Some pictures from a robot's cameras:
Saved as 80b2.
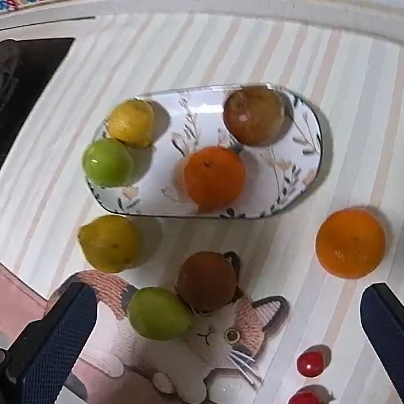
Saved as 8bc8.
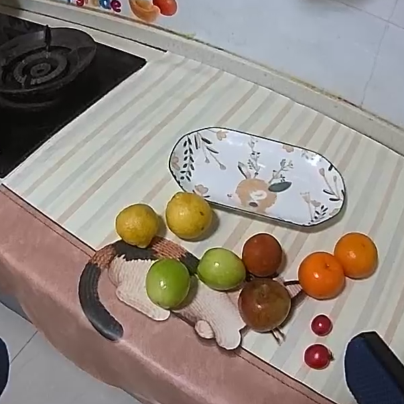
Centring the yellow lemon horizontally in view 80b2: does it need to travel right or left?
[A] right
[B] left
[A] right
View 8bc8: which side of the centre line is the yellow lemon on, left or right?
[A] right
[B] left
[B] left
